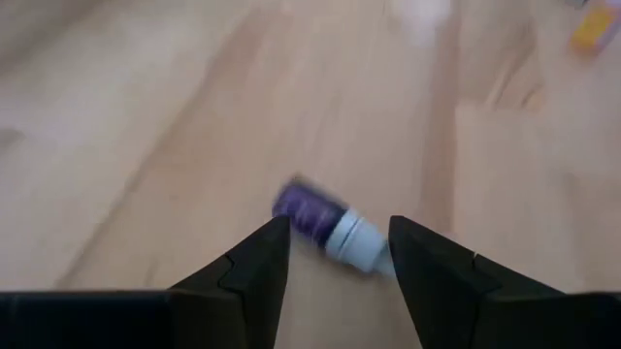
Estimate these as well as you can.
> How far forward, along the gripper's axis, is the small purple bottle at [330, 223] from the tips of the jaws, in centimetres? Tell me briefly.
The approach depth from the fingertips to the small purple bottle at [330, 223] is about 0.7cm.
